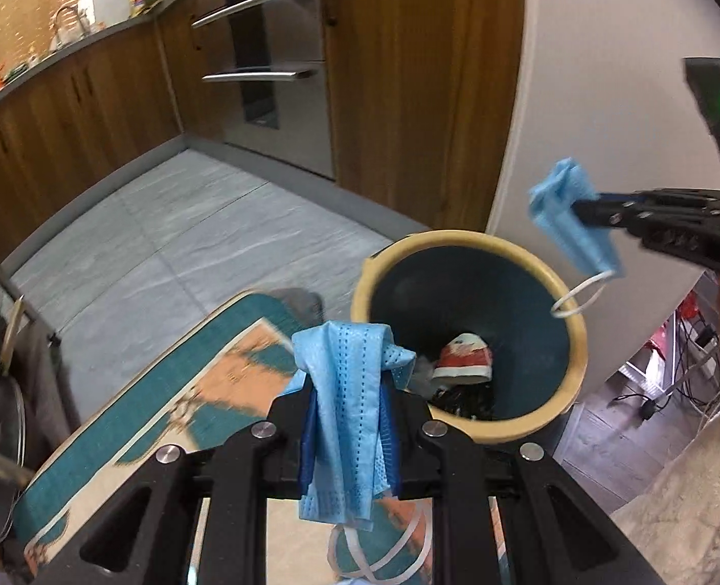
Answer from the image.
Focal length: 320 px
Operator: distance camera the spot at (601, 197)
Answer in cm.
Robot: The estimated depth of the spot at (601, 197) from the camera is 15.7 cm.
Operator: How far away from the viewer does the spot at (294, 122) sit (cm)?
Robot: The camera sees the spot at (294, 122) at a depth of 72.2 cm.
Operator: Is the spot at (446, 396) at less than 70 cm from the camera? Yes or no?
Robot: yes
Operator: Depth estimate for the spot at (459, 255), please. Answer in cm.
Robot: From the lens, the spot at (459, 255) is about 39.2 cm away.
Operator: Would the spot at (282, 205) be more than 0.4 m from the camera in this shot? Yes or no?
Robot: yes
